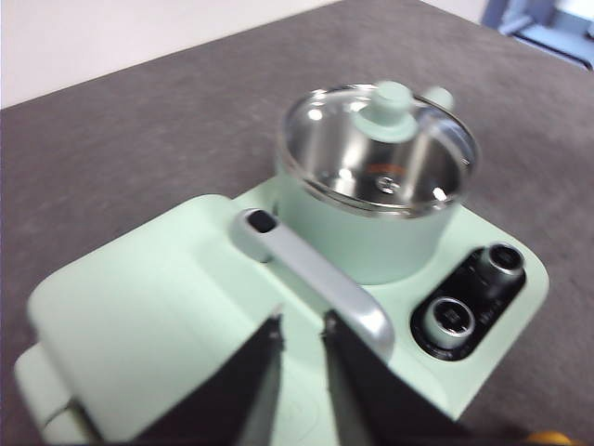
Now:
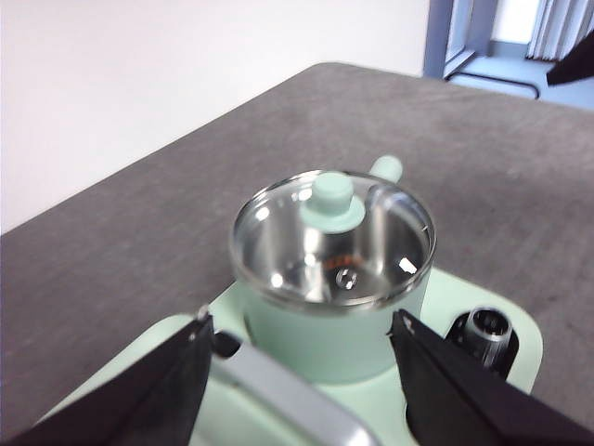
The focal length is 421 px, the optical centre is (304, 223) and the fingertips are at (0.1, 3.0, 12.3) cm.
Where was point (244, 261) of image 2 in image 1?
[291, 151]
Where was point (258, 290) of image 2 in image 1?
[301, 179]
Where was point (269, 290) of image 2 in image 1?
[311, 181]
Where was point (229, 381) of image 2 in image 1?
[262, 255]
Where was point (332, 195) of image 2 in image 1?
[391, 103]
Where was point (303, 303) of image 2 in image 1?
[341, 197]
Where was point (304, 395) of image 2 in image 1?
[330, 272]
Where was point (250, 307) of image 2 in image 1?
[282, 201]
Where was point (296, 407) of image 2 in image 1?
[321, 281]
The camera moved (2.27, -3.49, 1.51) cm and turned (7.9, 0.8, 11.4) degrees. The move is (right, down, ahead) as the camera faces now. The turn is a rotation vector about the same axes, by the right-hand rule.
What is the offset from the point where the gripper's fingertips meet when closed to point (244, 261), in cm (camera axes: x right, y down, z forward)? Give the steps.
Match in image 1: (291, 151)
Lens distortion: small
Without the rotation = (291, 151) rotated by (-7.9, -0.8, -11.4) degrees = (277, 214)
Disparity in y = 214 - 261 = -47 px
Pixels from centre = 214 - 223 = -9 px
Depth = (focal length * move down - pixels from centre * move ahead) / disparity = (421 * (-3.49) - (-9) * 1.51) / (-47) = (-1469.29 - (-13.59)) / (-47) = -1455.7 / (-47) = 31.0 cm
Right of the camera = (x - centre x) * depth / focal length = (244 - 304) * 31.0 / 421 = -4.4 cm
Down from the camera = (y - centre y) * depth / focal length = (261 - 223) * 31.0 / 421 = 2.8 cm
Offset = (right, down, depth) - fingertips = (-4.4, 2.8, 31.0) - (0.1, 3.0, 12.3) = (-4.5, -0.2, 18.7) cm
Would closing now pinch that exact spot? no
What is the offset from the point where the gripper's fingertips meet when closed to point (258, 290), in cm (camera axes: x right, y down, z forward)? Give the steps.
Match in image 1: (301, 179)
Lens distortion: small
Without the rotation = (301, 179) rotated by (-7.9, -0.8, -11.4) degrees = (292, 239)
Disparity in y = 239 - 290 = -51 px
Pixels from centre = 239 - 223 = 16 px
Depth = (focal length * move down - pixels from centre * move ahead) / disparity = (421 * (-3.49) - 16 * 1.51) / (-51) = (-1469.29 - 24.16) / (-51) = -1493.45 / (-51) = 29.3 cm
Right of the camera = (x - centre x) * depth / focal length = (258 - 304) * 29.3 / 421 = -3.2 cm
Down from the camera = (y - centre y) * depth / focal length = (290 - 223) * 29.3 / 421 = 4.7 cm
Offset = (right, down, depth) - fingertips = (-3.2, 4.7, 29.3) - (0.1, 3.0, 12.3) = (-3.3, 1.7, 17.0) cm
Would closing now pinch that exact spot? no
